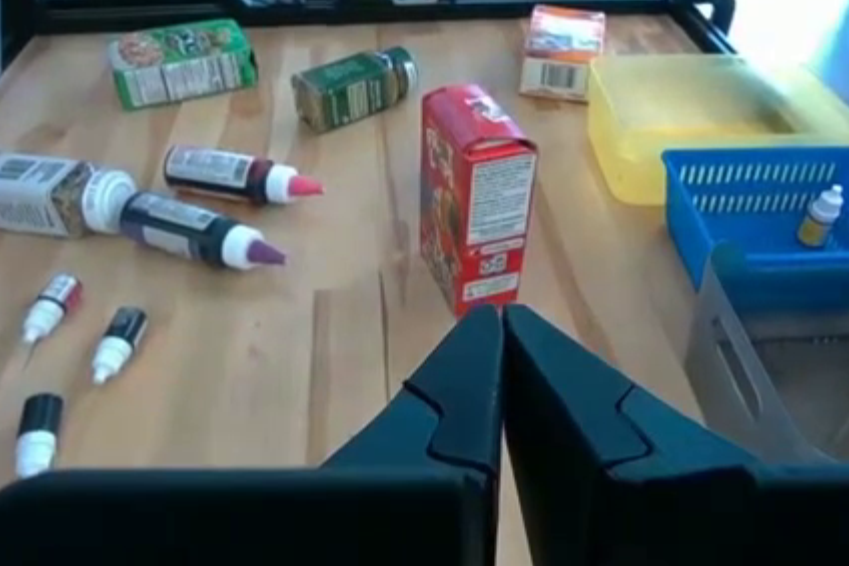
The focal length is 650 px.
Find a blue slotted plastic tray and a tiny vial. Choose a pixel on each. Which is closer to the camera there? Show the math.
Blue slotted plastic tray: at (741, 191), depth ≈ 47.4 cm
Tiny vial: at (127, 325), depth ≈ 38.2 cm
Depths: 38.2 < 47.4
Closer to the camera: tiny vial
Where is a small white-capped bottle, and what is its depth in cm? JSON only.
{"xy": [825, 209], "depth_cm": 44.0}
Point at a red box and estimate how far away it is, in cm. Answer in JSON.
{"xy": [479, 155], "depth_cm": 33.8}
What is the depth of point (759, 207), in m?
0.48
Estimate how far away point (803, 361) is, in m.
0.39
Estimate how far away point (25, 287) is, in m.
0.42
